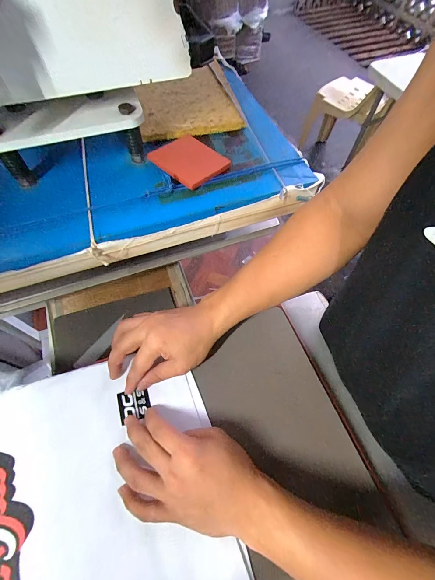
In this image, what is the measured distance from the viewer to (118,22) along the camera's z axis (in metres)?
0.260

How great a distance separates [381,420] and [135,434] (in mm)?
265

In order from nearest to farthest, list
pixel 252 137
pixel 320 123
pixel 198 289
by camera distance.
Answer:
1. pixel 252 137
2. pixel 198 289
3. pixel 320 123

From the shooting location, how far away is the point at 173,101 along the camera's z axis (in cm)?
45.2

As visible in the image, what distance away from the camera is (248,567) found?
0.269 meters

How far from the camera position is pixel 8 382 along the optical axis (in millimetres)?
360

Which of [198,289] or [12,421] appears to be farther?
[198,289]

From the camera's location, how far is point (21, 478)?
0.980 feet

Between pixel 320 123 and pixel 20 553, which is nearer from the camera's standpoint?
pixel 20 553

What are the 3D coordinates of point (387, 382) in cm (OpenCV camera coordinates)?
(16.4, 9.0, 26.4)

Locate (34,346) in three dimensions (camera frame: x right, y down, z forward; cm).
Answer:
(-78.0, 24.2, 116.7)

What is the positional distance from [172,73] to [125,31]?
2.38 inches

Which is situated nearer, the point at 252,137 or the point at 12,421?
the point at 12,421

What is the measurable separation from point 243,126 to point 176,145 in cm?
11.9

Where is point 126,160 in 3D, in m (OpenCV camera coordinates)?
(-0.125, -0.179, 0.377)

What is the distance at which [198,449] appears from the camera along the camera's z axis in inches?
10.60

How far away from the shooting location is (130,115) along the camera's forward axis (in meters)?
0.330

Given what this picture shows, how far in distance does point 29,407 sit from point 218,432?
0.229m

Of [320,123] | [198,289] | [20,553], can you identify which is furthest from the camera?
[320,123]

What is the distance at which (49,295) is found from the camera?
17.74 inches

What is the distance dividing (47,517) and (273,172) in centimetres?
48.9

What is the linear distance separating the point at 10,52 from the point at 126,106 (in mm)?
114

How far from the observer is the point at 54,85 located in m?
0.286
